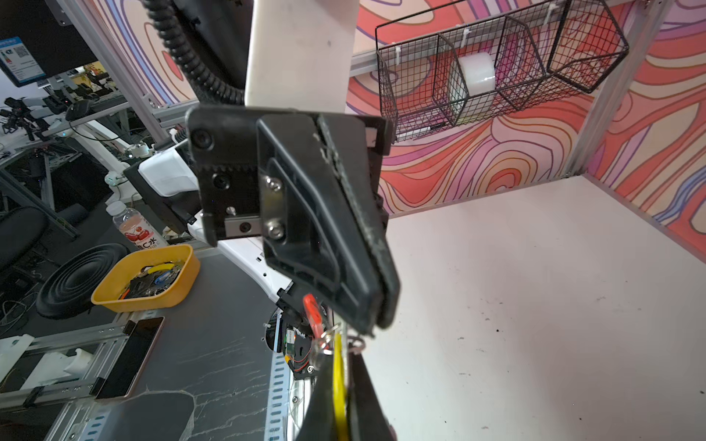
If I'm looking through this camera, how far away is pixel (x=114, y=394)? 50.6 centimetres
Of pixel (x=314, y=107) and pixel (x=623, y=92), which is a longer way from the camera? pixel (x=623, y=92)
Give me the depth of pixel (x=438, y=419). 38.6 centimetres
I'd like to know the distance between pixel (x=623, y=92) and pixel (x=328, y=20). 83.9 centimetres
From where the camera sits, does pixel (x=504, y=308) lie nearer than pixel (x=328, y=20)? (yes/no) no
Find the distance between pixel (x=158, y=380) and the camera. 51.5 centimetres
